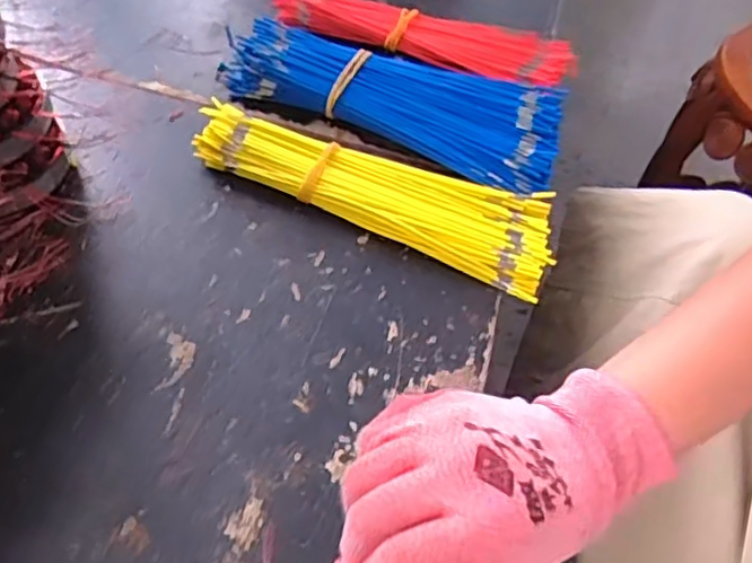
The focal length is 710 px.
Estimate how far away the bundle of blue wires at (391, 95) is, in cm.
51.8
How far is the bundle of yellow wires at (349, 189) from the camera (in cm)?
47.2
